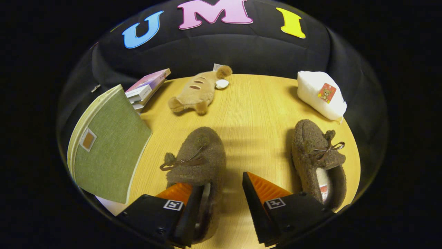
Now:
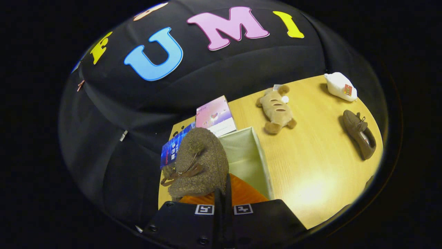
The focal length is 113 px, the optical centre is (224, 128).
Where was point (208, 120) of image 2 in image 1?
[138, 84]
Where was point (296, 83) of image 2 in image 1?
[260, 77]
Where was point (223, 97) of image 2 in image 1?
[167, 69]
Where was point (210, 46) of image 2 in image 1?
[181, 25]
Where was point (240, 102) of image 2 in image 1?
[186, 80]
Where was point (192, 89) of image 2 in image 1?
[154, 61]
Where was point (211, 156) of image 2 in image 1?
moved
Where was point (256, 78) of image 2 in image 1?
[215, 61]
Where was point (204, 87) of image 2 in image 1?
[163, 60]
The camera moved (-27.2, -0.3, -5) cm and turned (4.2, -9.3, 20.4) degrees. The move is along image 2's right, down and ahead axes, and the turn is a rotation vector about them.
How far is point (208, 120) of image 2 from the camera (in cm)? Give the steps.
Same point in image 1: (138, 84)
Lens distortion: too large to triangulate
Depth by eye ≈ 44.5 cm
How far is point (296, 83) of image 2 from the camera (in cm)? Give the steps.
Same point in image 1: (260, 77)
Lens distortion: too large to triangulate
Depth by eye ≈ 49.8 cm
